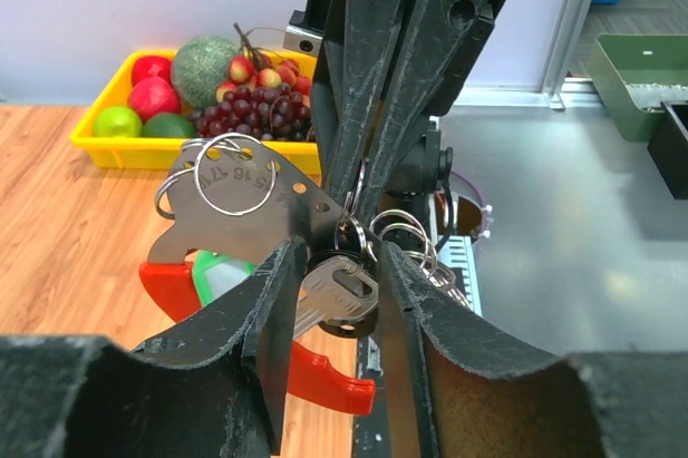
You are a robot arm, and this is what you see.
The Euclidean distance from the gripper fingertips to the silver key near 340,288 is 1.1 centimeters.
